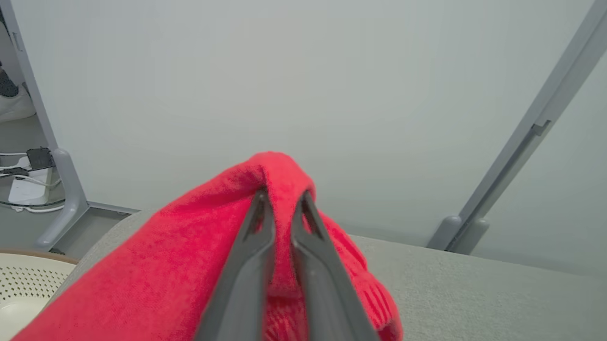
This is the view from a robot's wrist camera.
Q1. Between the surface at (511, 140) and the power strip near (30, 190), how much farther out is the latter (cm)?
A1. about 21.2 cm

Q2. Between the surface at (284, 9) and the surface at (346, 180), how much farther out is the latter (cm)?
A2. about 20.7 cm

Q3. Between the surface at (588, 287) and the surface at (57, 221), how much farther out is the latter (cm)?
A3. about 25.6 cm

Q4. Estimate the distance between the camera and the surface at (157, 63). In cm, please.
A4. about 51.4 cm

